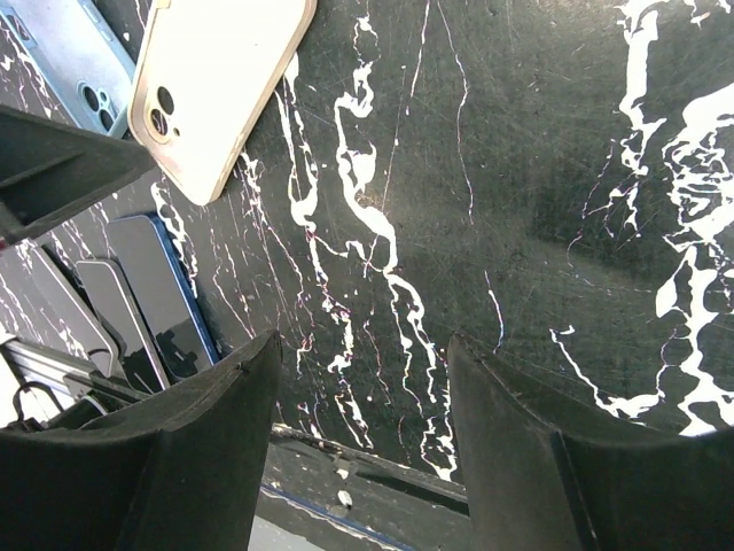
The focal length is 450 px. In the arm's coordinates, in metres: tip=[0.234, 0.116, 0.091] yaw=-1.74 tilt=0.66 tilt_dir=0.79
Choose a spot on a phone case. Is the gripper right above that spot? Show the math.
Phone case: pixel (212, 62)
Spot straight below the gripper: (456, 252)
Offset right in the picture ≈ -0.143 m
Offset up in the picture ≈ 0.075 m
Picture right, in the arm's axes = (cos(yaw), sin(yaw)) = (cos(-1.74), sin(-1.74)) = (-0.168, -0.986)
Picture up, in the arm's axes = (-sin(yaw), cos(yaw)) = (0.986, -0.168)
Move = offset right · picture right + offset up · picture up = -0.143 · (-0.168, -0.986) + 0.075 · (0.986, -0.168) = (0.098, 0.128) m
Target = tip + move = (0.234, 0.116) + (0.098, 0.128) = (0.332, 0.244) m
Length of the move = √(0.098² + 0.128²) = 0.161 m
Lined up (within 0.02 m)? 0.161 ≥ 0.02, so no
